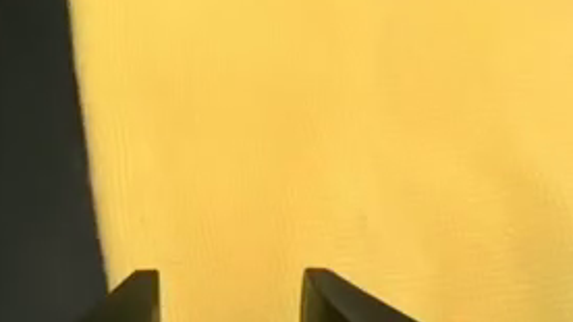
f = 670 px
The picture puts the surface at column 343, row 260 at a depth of 6 inches.
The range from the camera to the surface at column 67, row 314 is 6 inches.
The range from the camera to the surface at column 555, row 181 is 7 inches.
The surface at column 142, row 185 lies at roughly 6 inches from the camera.
